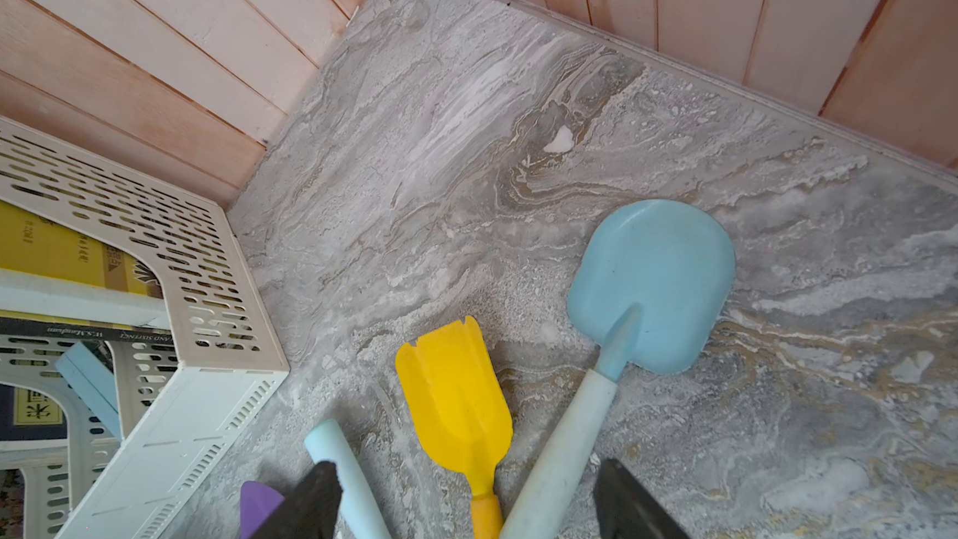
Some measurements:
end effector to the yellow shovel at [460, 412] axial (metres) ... 0.12
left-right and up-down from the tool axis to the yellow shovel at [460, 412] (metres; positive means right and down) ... -0.01, 0.10
